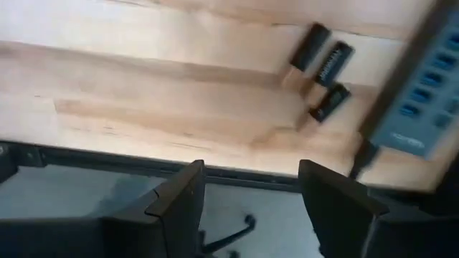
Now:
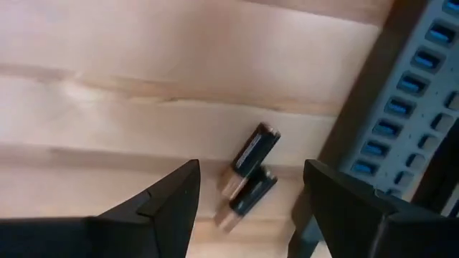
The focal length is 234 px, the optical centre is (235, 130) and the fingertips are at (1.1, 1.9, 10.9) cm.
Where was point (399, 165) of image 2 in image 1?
out of view
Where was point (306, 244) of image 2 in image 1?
[372, 147]
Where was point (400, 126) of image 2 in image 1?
out of view
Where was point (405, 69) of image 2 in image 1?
out of view
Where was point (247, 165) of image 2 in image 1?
[329, 77]
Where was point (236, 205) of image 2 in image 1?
[316, 112]
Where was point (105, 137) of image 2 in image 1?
[220, 56]
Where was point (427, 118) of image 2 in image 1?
out of view
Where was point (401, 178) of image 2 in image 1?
out of view
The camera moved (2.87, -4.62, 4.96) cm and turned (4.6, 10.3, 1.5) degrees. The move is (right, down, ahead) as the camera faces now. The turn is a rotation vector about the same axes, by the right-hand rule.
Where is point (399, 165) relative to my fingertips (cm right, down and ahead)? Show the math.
In image 1: out of view, so can't triangulate
Depth by eye ≈ 13.4 cm
Right of the camera = (x − centre x) × depth / focal length = (399 − 235) × 13.4 / 234 = 9.4 cm
Down from the camera = (y − centre y) × depth / focal length = (165 − 130) × 13.4 / 234 = 2.0 cm
Offset = (right, down, depth) − fingertips = (9.4, 2.0, 13.4) − (1.1, 1.9, 10.9) = (8.3, 0.1, 2.5) cm
Between the fingers? no
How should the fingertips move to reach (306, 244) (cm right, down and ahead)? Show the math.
In image 1: (372, 147)
Lens distortion: small
With the camera's turn undone = (372, 147) rotated by (-4.6, -10.3, -1.5) degrees = (322, 161)
Parallax in y = 161 − 244 = -83 px
Pixels from centre = 161 − 130 = 31 px
Depth = (focal length × move down − pixels from centre × move ahead) / parallax = (234 × (-4.62) − 31 × 4.96) / (-83) = (-1081.08 − 153.76) / (-83) = -1234.84 / (-83) = 14.9 cm
Right of the camera = (x − centre x) × depth / focal length = (306 − 235) × 14.9 / 234 = 4.5 cm
Down from the camera = (y − centre y) × depth / focal length = (244 − 130) × 14.9 / 234 = 7.3 cm
Offset = (right, down, depth) − fingertips = (4.5, 7.3, 14.9) − (1.1, 1.9, 10.9) = (3.4, 5.4, 4.0) cm
Between the fingers? no
